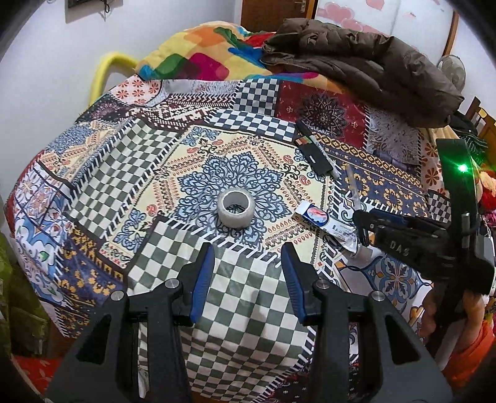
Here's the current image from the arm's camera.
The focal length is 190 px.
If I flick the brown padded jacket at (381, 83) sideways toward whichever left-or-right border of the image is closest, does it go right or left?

Right.

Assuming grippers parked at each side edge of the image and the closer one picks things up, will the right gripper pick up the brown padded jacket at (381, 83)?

Yes.

